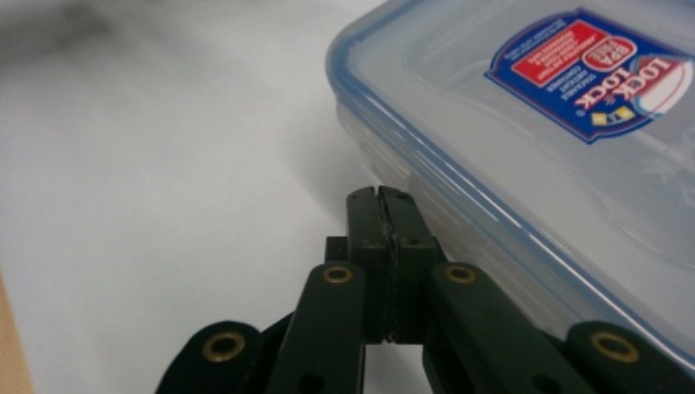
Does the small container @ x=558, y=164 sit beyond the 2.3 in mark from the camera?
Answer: Yes
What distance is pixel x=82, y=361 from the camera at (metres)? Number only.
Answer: 0.127
